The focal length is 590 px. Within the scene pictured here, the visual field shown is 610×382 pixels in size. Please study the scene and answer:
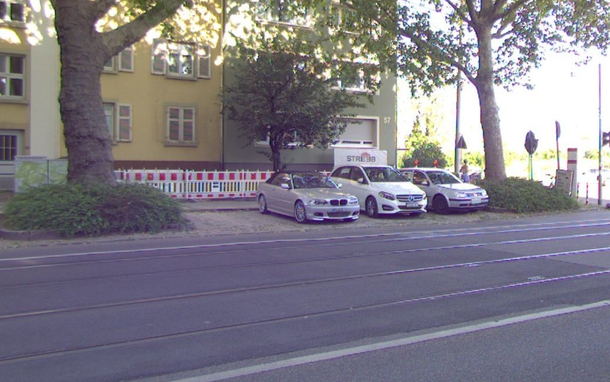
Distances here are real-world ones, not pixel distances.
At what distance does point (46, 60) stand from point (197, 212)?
12.2 metres

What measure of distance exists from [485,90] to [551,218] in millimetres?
8152

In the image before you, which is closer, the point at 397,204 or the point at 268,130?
the point at 397,204

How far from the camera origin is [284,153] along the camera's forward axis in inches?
1163

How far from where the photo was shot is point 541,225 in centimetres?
1288

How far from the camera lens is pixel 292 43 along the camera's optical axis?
26254 mm

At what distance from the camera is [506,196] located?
1940 centimetres

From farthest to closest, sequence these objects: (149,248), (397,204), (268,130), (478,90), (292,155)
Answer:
(292,155) → (268,130) → (478,90) → (397,204) → (149,248)

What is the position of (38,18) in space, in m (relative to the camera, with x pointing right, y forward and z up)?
(-10.65, 24.75, 6.72)

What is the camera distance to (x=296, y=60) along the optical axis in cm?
2546

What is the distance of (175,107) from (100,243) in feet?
57.0

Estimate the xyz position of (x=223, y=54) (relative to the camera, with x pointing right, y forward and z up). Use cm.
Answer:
(-373, 2797, 618)

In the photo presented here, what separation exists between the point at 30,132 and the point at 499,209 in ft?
60.9

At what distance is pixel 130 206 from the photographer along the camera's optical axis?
13.9 metres

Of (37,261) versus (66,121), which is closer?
(37,261)

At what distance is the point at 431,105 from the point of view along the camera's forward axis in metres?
62.9

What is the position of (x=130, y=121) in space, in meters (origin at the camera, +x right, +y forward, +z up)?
(-7.58, 26.71, 2.98)

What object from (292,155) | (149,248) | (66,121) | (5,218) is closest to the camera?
(149,248)

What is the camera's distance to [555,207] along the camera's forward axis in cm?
1973

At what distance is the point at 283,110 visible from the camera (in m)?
25.2

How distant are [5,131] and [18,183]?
9.48 meters

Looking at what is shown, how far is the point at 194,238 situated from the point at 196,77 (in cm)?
1763

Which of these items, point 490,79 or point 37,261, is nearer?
point 37,261
